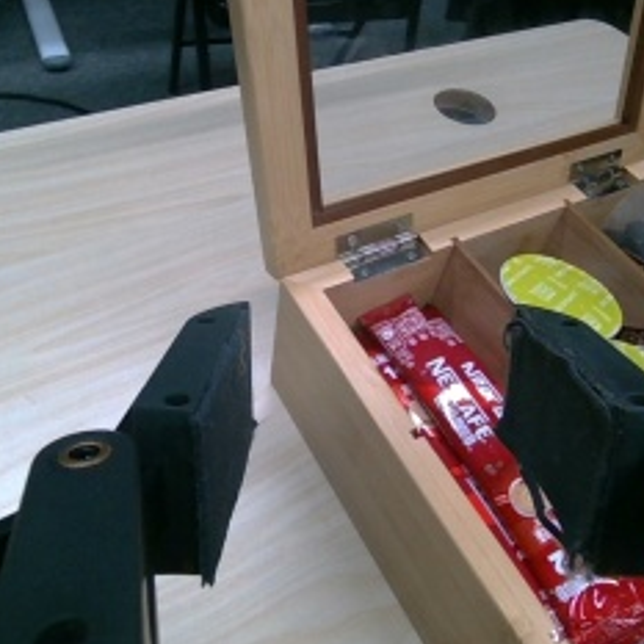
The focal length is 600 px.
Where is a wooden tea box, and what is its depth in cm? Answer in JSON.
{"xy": [424, 178], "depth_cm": 26.0}
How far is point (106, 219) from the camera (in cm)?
34.4
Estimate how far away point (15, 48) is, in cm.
154.1
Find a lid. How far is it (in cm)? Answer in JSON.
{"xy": [427, 134], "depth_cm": 25.7}
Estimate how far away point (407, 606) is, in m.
0.228
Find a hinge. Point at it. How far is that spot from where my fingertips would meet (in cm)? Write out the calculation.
Where the fingertips would meet: at (382, 363), depth ≈ 11.4 cm
Hinge: at (377, 247), depth ≈ 25.2 cm
Ahead = object depth − fingertip depth = 25.2 − 11.4 = 13.8 cm
Right of the fingertips ≈ 0.9 cm
Down from the fingertips ≈ -3.9 cm
Total distance = √(ahead² + right² + down²) = √(13.8² + 0.9² + (-3.9)²) = 14.4 cm
